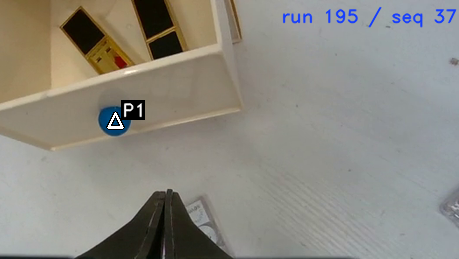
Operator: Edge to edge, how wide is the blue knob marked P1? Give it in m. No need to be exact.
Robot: 0.02 m
